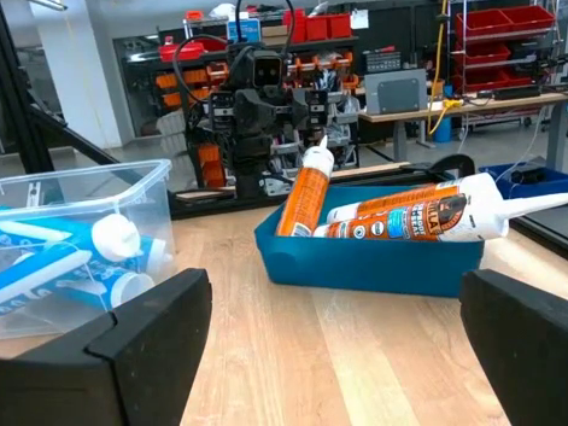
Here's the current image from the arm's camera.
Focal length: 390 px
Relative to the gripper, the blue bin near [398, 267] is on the right.
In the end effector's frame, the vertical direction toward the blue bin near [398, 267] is down.
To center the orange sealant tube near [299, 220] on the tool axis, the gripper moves 1 cm to the left and 12 cm down.
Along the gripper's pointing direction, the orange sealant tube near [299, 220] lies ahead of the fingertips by 36 cm.
